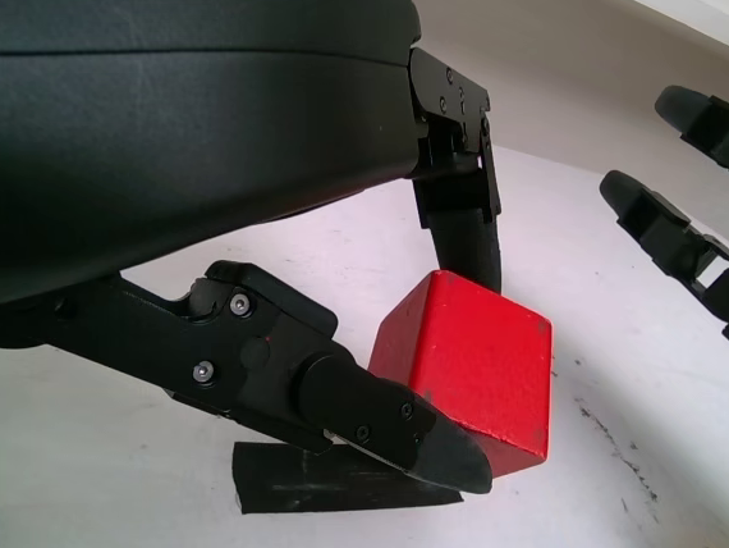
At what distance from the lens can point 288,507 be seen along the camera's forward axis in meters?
0.158

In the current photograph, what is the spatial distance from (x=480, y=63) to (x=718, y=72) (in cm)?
32.9

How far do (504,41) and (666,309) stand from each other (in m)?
0.363

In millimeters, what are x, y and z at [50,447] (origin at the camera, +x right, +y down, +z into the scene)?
(-95, 52, 151)

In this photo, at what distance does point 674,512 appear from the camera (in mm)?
224

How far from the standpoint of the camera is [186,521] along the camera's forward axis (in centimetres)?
14.5

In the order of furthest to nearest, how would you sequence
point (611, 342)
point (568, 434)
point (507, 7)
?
point (507, 7) → point (611, 342) → point (568, 434)

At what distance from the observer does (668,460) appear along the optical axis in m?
0.254

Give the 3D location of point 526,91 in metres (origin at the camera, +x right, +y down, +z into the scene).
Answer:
(0.203, -0.229, 0.626)

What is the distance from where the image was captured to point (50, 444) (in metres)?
0.151

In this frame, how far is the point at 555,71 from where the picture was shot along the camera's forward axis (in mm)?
617

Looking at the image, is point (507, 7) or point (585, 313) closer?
point (585, 313)

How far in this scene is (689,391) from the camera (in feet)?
1.038

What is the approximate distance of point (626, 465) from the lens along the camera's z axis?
23.9cm

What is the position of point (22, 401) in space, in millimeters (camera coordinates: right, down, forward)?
(-109, 41, 160)

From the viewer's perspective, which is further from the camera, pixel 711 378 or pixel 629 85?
pixel 629 85

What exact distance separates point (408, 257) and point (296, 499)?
182mm

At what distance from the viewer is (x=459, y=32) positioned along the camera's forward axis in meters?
0.574

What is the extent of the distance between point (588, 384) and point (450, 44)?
0.445 metres

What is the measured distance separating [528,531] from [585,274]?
10.28 inches

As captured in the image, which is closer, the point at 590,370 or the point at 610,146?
the point at 590,370

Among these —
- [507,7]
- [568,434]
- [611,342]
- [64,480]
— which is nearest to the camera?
[64,480]

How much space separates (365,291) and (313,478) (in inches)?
4.80
